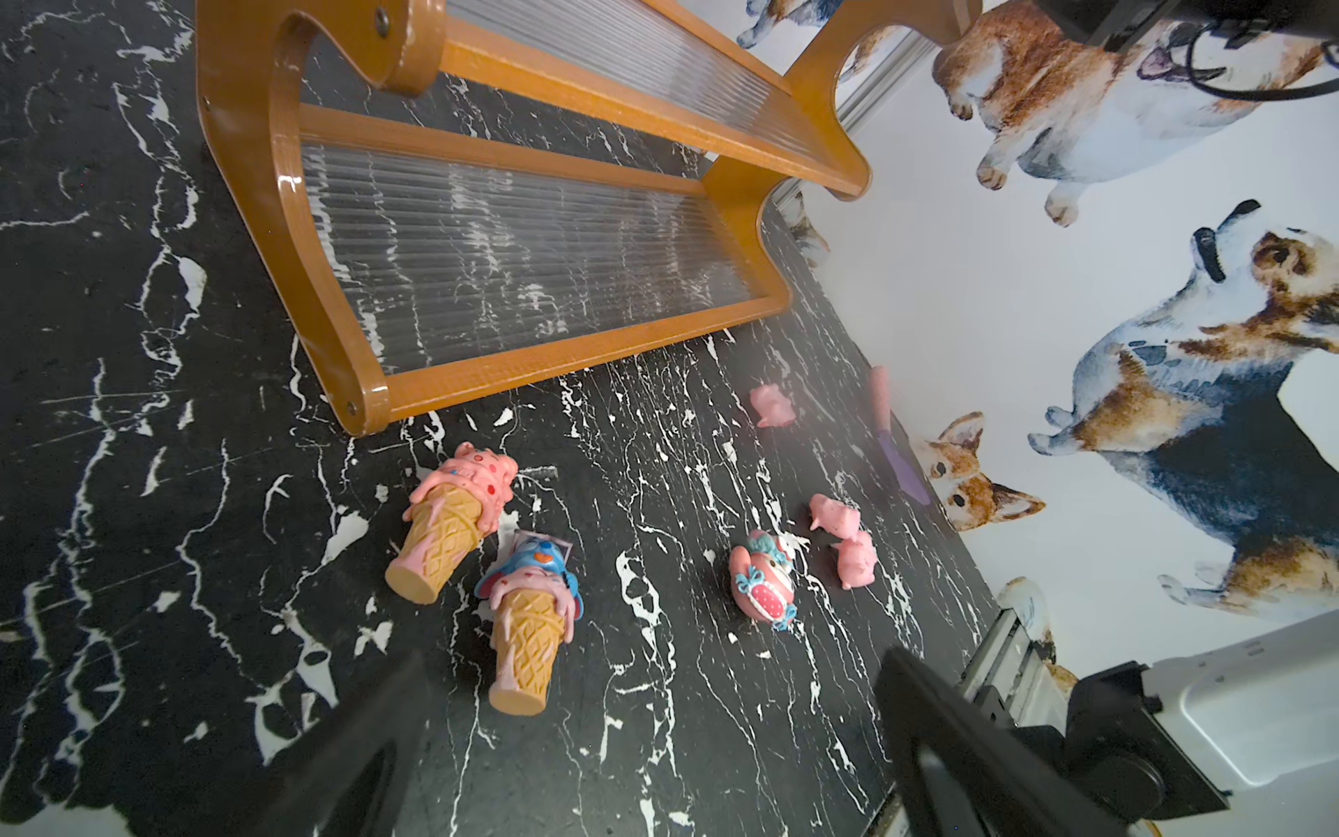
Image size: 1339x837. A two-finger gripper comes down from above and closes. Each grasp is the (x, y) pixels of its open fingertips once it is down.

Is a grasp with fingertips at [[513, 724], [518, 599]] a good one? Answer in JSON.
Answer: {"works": false, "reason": "finger_hits_object"}

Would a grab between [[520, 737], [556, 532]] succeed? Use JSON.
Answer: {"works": true}

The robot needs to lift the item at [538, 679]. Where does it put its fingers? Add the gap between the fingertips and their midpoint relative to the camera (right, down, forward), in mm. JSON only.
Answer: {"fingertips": [[490, 734], [527, 522]], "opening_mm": 88, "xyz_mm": [-68, 91, 220]}

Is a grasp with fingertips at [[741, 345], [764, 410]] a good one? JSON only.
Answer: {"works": false, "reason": "finger_hits_object"}

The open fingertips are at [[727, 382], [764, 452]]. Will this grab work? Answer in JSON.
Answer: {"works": false, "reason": "misses"}

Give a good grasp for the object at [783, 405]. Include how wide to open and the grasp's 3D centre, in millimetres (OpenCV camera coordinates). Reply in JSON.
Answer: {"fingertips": [[750, 377], [776, 448]], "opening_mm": 75, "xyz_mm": [105, 3, 457]}

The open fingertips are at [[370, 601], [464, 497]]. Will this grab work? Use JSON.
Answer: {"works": false, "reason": "finger_hits_object"}

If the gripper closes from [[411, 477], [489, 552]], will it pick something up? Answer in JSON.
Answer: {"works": true}

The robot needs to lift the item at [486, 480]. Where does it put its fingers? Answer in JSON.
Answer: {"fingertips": [[397, 476], [496, 561]]}

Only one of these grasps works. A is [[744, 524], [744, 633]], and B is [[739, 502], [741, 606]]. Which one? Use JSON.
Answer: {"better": "A", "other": "finger_hits_object"}

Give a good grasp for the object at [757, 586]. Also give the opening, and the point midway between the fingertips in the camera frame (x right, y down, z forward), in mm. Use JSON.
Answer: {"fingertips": [[743, 525], [753, 640]], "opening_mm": 77, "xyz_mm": [66, 113, 332]}

